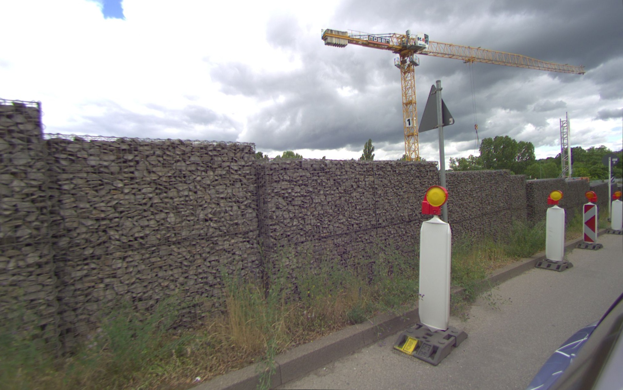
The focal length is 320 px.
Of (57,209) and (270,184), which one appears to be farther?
(270,184)

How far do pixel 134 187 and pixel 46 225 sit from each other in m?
0.75

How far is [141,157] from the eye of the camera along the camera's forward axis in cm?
309

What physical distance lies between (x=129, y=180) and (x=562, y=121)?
3693 centimetres

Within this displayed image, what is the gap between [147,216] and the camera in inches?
124

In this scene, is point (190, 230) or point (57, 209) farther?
point (190, 230)

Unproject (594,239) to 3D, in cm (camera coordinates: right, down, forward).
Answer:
(796, 129, 894)

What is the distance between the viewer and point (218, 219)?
11.7 feet

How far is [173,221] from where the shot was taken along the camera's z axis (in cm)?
328

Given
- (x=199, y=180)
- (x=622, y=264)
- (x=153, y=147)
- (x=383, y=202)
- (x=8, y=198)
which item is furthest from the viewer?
(x=622, y=264)

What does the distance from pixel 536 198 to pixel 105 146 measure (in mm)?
11644

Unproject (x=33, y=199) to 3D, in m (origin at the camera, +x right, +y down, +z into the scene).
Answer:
(-2.05, 0.06, 2.41)

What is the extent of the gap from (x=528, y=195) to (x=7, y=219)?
12.1 meters

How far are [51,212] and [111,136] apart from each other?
2.60 feet

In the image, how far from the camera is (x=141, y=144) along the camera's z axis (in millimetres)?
3104

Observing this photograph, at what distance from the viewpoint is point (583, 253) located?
7821 mm

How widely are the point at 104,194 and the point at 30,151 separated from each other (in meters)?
0.63

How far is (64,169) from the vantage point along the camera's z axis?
268 centimetres

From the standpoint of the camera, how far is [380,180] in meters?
5.18

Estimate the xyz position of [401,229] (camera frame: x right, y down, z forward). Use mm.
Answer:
(1581, 626, 5428)

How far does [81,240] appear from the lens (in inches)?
107

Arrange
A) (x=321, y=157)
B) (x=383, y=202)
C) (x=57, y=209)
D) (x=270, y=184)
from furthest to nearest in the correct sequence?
(x=383, y=202) > (x=321, y=157) > (x=270, y=184) > (x=57, y=209)

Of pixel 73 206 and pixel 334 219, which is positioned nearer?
pixel 73 206
